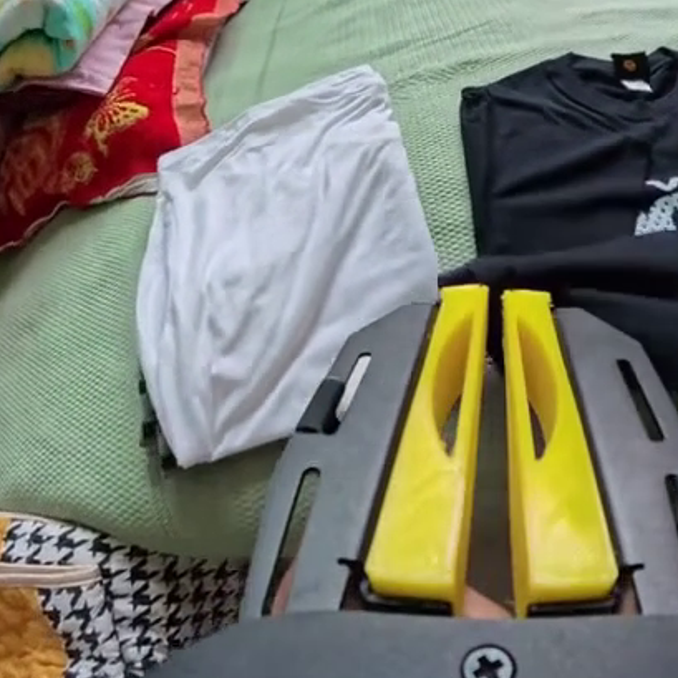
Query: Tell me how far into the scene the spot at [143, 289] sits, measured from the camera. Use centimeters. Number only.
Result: 45.8
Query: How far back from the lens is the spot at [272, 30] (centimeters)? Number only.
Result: 81.6
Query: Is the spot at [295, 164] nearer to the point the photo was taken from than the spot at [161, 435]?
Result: No
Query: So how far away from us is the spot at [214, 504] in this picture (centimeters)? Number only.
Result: 41.8
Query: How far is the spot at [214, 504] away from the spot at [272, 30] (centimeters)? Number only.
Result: 84.0
